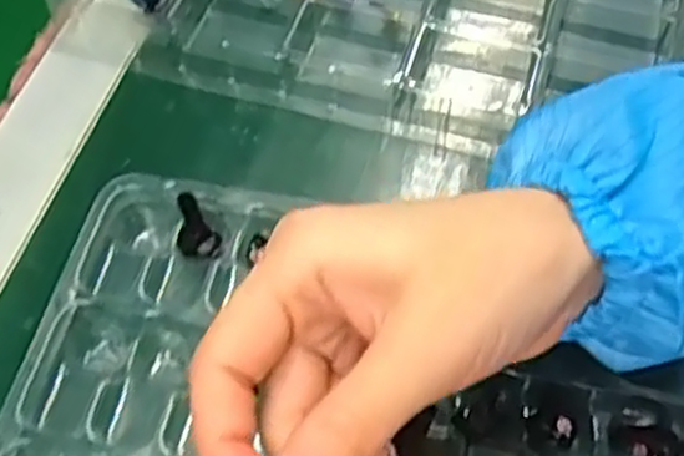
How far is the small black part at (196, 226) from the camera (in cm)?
31.9
